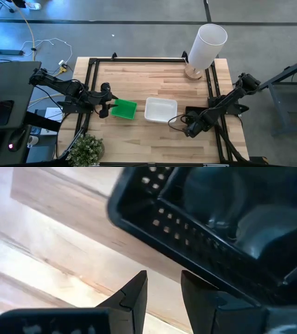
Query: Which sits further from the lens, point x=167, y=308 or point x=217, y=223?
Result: Point x=167, y=308.
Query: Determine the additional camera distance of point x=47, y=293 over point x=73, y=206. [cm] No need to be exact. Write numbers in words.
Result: Four centimetres.
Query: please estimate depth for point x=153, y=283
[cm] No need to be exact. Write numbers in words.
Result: Fifteen centimetres.
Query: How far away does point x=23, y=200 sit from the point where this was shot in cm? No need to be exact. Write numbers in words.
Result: Thirteen centimetres.
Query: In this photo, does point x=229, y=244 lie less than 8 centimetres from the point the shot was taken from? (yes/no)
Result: No.
